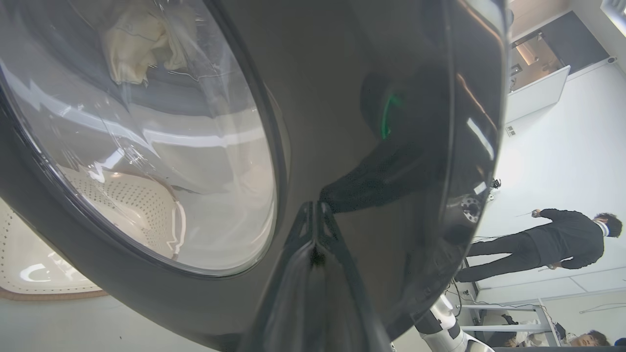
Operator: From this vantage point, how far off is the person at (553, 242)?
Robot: Around 1.86 m
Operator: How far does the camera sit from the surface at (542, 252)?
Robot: Around 1.85 m
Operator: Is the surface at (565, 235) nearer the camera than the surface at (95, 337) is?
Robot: No
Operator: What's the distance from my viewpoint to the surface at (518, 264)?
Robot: Around 1.91 m
